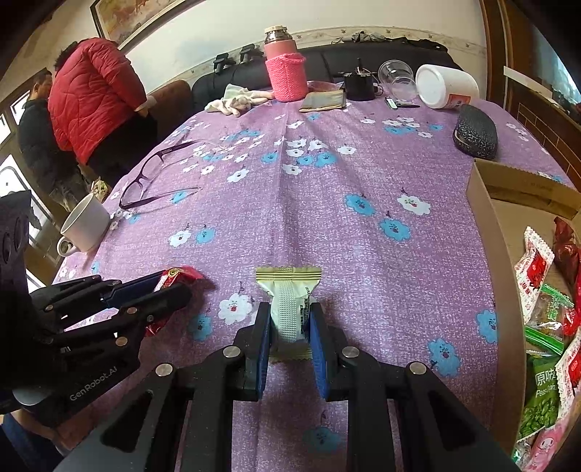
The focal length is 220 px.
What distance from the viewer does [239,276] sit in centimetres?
16.2

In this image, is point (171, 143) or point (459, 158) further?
point (171, 143)

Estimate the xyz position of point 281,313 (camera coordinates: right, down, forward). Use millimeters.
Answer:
(-3, 31, 107)

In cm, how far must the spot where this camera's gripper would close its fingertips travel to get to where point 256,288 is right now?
3.2

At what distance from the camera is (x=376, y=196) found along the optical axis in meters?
0.17

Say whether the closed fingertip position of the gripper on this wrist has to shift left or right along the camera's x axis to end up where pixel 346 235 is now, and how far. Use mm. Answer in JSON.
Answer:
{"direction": "right", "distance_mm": 42}

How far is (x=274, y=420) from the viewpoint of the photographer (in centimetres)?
9.7

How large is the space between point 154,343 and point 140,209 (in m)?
0.23

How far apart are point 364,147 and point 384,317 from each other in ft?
0.63

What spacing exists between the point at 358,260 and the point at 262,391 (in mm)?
101

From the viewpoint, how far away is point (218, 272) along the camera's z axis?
0.17m

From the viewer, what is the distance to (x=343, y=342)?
3.41 inches

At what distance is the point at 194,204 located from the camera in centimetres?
24.1

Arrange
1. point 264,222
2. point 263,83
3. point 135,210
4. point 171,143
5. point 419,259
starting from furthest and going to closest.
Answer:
1. point 263,83
2. point 171,143
3. point 135,210
4. point 264,222
5. point 419,259

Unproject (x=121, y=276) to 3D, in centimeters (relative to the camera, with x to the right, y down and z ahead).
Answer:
(-19.0, 2.9, 20.3)

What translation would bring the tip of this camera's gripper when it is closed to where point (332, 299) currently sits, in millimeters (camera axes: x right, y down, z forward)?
(27, -7, 4)

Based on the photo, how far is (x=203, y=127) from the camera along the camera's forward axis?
449 mm

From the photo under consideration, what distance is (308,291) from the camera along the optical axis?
114 millimetres

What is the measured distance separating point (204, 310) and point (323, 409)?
0.345 feet

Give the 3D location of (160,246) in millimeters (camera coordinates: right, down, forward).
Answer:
(-135, -5, 212)

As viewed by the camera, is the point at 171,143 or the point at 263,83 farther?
the point at 263,83

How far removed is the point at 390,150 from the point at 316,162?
87 millimetres

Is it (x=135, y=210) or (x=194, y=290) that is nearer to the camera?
(x=194, y=290)

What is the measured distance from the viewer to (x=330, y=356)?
0.08 metres

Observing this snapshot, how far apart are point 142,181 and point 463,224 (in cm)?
43.8

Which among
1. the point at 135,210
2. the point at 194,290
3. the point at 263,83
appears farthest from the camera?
the point at 263,83

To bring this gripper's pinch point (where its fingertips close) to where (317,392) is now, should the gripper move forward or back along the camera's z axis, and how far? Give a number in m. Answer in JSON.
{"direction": "back", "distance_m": 0.027}
